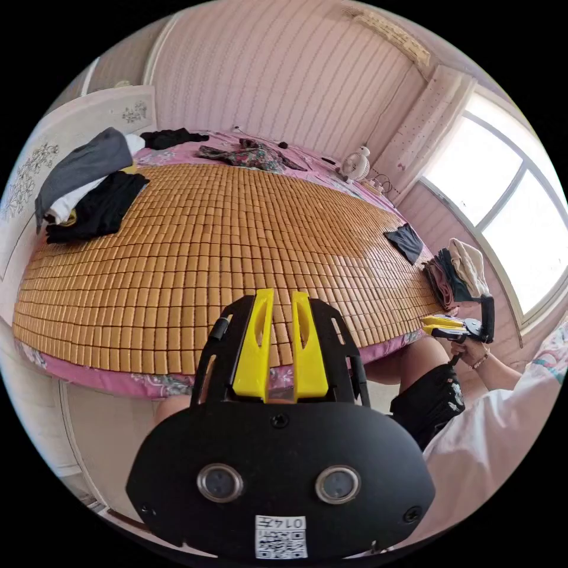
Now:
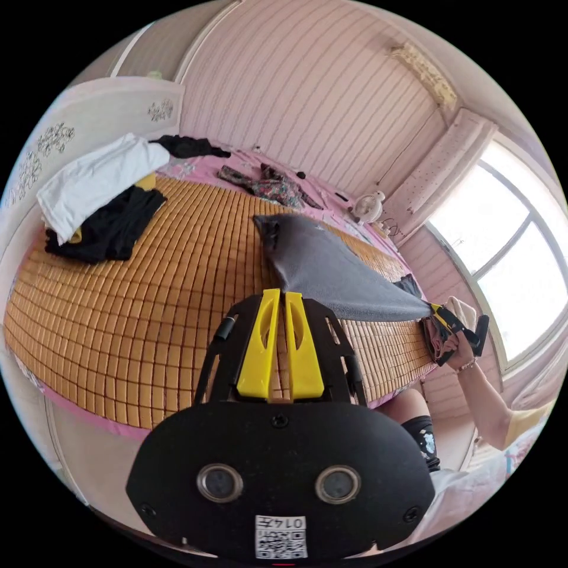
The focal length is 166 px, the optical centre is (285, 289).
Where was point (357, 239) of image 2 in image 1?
[346, 194]
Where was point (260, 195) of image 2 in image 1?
[237, 164]
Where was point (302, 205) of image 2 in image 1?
[283, 168]
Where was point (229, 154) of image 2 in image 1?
[207, 137]
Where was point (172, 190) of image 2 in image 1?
[154, 174]
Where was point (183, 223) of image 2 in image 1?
[164, 195]
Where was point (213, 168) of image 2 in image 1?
[192, 151]
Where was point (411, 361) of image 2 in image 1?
[418, 306]
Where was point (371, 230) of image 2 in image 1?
[362, 188]
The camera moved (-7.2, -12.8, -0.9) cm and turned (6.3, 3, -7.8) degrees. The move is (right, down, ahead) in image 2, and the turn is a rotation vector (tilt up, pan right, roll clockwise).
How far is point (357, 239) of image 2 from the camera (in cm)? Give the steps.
Same point in image 1: (346, 194)
Lens distortion: too large to triangulate
Depth by eye: about 112.7 cm
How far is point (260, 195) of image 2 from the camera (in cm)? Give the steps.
Same point in image 1: (237, 164)
Lens distortion: too large to triangulate
Depth by eye: about 82.2 cm
